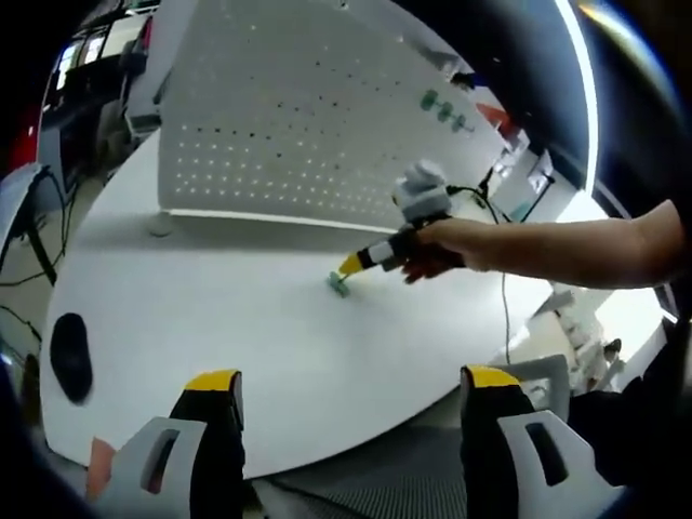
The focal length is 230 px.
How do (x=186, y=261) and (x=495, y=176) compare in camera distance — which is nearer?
(x=186, y=261)

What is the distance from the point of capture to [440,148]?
41.2 centimetres

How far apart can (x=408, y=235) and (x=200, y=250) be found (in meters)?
0.291

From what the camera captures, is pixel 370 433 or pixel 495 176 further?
pixel 495 176

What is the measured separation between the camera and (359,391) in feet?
0.825

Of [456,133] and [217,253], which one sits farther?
[456,133]

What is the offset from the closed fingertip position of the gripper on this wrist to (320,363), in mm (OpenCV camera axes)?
(-32, 69, 134)

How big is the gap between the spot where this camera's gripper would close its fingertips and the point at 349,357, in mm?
173

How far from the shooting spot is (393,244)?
281mm

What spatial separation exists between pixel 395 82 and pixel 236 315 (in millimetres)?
406

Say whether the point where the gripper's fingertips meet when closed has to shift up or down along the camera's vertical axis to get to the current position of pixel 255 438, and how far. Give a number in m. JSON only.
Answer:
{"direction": "down", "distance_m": 0.121}

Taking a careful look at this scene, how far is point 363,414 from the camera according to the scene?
0.230 meters

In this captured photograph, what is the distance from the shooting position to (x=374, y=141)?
1.160 ft

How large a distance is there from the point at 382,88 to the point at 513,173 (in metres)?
5.433

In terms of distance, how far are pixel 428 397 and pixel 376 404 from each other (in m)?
0.091

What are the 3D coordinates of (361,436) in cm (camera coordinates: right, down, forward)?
(1.4, 19.6, 20.9)

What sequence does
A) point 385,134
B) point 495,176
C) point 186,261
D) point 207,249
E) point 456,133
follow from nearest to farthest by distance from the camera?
point 186,261, point 207,249, point 385,134, point 456,133, point 495,176

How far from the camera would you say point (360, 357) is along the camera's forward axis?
11.37 inches

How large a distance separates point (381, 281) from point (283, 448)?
1.043 ft

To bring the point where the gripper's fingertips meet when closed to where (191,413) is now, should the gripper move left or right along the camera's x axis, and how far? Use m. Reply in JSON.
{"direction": "left", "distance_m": 0.055}

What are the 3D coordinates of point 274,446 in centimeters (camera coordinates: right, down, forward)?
(-7.5, 18.0, 16.6)

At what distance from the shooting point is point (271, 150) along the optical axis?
30.2 cm

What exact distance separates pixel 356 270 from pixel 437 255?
0.374 feet

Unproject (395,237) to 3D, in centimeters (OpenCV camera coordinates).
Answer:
(5.7, -3.4, 28.2)

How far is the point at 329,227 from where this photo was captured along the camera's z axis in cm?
46.6

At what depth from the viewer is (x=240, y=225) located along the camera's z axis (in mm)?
359

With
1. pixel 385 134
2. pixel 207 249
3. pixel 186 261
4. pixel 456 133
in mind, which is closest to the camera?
pixel 186 261
